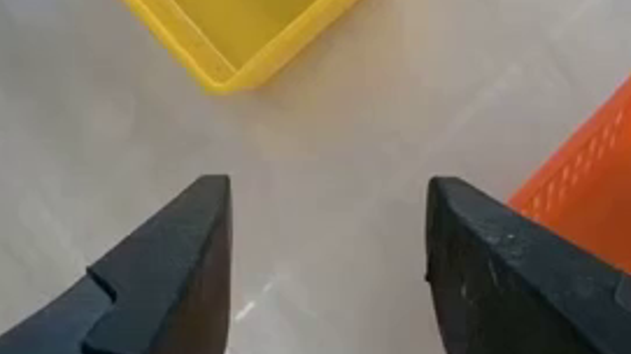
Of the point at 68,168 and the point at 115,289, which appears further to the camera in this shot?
the point at 68,168

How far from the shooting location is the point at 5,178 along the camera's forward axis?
33.9 centimetres

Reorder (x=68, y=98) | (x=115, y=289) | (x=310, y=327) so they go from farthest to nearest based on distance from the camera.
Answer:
1. (x=68, y=98)
2. (x=310, y=327)
3. (x=115, y=289)

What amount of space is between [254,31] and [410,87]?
7.2cm

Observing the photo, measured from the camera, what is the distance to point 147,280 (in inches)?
2.93

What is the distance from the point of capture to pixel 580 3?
321 millimetres

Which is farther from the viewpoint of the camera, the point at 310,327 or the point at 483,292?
the point at 310,327

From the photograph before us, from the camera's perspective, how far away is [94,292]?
0.235ft

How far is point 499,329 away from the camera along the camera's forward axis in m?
0.087

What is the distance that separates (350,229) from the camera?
1.040 feet

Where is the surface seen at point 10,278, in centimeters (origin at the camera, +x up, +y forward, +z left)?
(-4.4, 33.0, 13.3)

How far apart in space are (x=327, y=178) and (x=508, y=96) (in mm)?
83

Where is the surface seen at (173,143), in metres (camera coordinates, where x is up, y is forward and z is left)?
(0.015, 0.332, 0.063)

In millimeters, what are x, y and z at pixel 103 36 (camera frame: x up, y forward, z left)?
(66, 345, 99)

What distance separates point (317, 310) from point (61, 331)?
253 millimetres

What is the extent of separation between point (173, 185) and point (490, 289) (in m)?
0.254

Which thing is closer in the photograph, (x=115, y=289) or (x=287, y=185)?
(x=115, y=289)

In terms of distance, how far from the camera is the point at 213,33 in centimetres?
33.3

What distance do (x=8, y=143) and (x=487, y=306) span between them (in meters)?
0.301

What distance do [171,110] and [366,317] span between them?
0.401 ft

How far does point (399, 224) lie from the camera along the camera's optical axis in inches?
12.38

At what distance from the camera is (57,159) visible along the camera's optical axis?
13.29 inches

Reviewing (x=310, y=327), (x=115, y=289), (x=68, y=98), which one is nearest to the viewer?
(x=115, y=289)
